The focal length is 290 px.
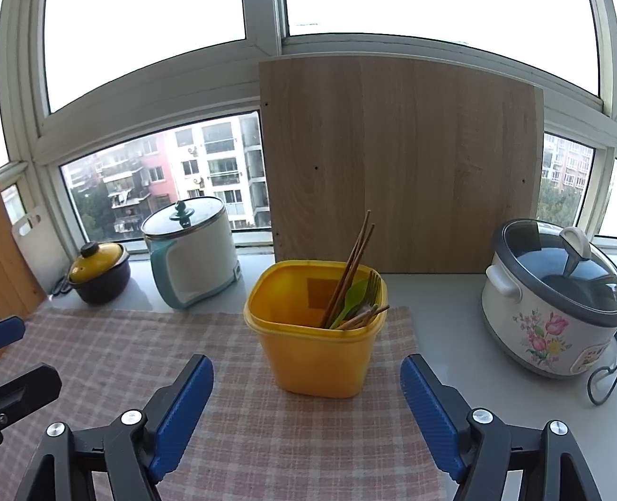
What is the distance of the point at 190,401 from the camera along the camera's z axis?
87 mm

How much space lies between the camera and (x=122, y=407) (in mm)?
315

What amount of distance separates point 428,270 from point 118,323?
2.055ft

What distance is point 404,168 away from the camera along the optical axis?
0.476m

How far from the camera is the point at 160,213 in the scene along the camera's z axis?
0.529 meters

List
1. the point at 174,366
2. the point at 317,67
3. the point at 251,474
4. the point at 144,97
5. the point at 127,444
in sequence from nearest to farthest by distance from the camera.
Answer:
the point at 127,444, the point at 251,474, the point at 174,366, the point at 317,67, the point at 144,97

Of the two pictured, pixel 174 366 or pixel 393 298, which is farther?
pixel 393 298

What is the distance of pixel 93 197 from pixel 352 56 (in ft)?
2.453

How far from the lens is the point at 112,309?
0.507m

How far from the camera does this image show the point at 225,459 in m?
0.263

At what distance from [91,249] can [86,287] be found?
8.6 centimetres

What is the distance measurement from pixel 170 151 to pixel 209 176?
11.9 cm

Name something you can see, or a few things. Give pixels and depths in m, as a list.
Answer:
- floral cooker (554, 297): 0.249 m
- yellow-lidded pot (100, 271): 0.498 m
- checked cloth (266, 462): 0.261 m
- green utensil (353, 299): 0.339 m
- white kettle (192, 249): 0.464 m
- metal fork (373, 287): 0.322 m

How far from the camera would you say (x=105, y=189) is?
2.128ft

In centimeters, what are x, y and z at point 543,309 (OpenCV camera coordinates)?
(29.2, 6.4, 26.8)

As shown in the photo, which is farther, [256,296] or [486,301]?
[486,301]

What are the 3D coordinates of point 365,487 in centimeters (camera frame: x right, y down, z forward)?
(6.2, 24.7, 22.7)

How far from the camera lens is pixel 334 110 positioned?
449 millimetres
